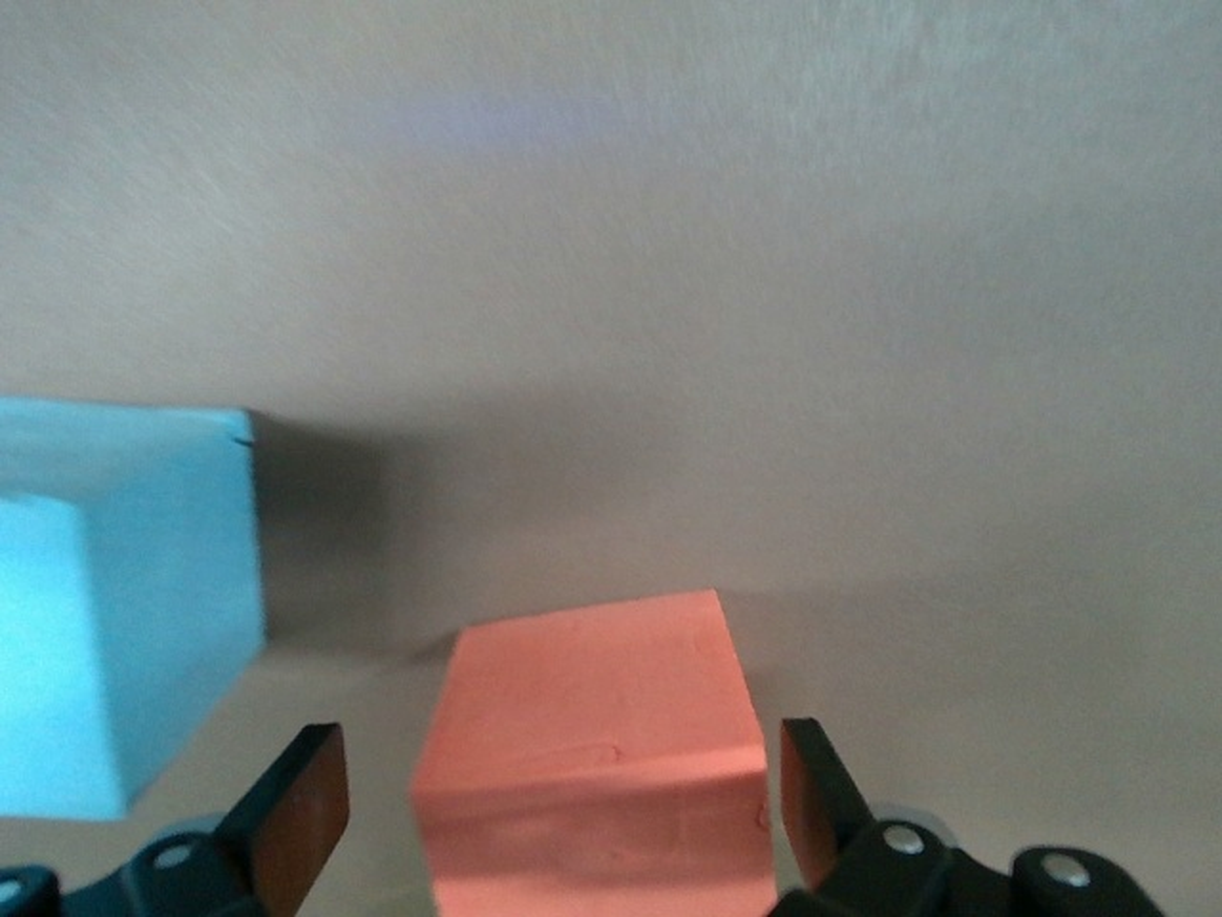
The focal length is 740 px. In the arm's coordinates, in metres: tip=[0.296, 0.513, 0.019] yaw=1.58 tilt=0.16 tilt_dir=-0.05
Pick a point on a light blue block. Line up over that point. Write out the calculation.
Light blue block: pixel (128, 543)
Going straight down, the gripper lands at: (566, 730)
Offset right in the image ≈ -0.069 m
Offset up in the image ≈ 0.057 m
Image right, in the arm's axes = (cos(yaw), sin(yaw)) = (cos(1.58), sin(1.58)) = (-0.009, 1.000)
Image up, in the arm's axes = (-sin(yaw), cos(yaw)) = (-1.000, -0.009)
Move = offset right × image right + offset up × image up = -0.069 × (-0.009, 1.000) + 0.057 × (-1.000, -0.009) = (-0.056, -0.070) m
Target = tip + move = (0.296, 0.513) + (-0.056, -0.070) = (0.240, 0.443) m
Distance to move = √((-0.056)² + (-0.070)²) = 0.090 m
Lined up before the move (within 0.02 m)? 0.090 ≥ 0.02, so no
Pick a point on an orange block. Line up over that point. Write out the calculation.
Orange block: pixel (592, 778)
Going straight down, the gripper lands at: (566, 730)
Offset right in the image ≈ 0.007 m
Offset up in the image ≈ 0.021 m, ignoring height (the point only appears below the landing spot because of the viewpoint)
Image right, in the arm's axes = (cos(yaw), sin(yaw)) = (cos(1.58), sin(1.58)) = (-0.009, 1.000)
Image up, in the arm's axes = (-sin(yaw), cos(yaw)) = (-1.000, -0.009)
Move = offset right × image right + offset up × image up = 0.007 × (-0.009, 1.000) + 0.021 × (-1.000, -0.009) = (-0.021, 0.007) m
Target = tip + move = (0.296, 0.513) + (-0.021, 0.007) = (0.275, 0.520) m
Distance to move = √((-0.021)² + 0.007²) = 0.022 m
Lined up before the move (within 0.02 m)? 0.022 ≥ 0.02, so no
